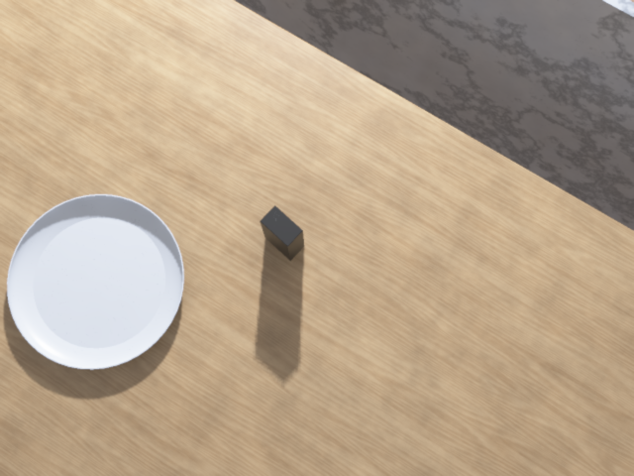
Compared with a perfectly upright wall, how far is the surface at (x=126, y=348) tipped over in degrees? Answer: 70°
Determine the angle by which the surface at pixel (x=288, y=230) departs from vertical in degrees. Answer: 90°
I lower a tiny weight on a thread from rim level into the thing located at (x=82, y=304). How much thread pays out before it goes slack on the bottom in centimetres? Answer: 2.1 centimeters
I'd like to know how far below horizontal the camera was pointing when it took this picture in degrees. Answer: 78°
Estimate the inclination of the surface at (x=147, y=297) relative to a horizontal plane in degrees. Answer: 0°
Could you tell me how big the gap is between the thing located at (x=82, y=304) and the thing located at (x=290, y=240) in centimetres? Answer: 12.8 centimeters
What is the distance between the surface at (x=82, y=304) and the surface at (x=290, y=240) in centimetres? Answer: 34.5 centimeters
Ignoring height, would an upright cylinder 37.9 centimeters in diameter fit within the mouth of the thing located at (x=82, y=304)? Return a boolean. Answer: false
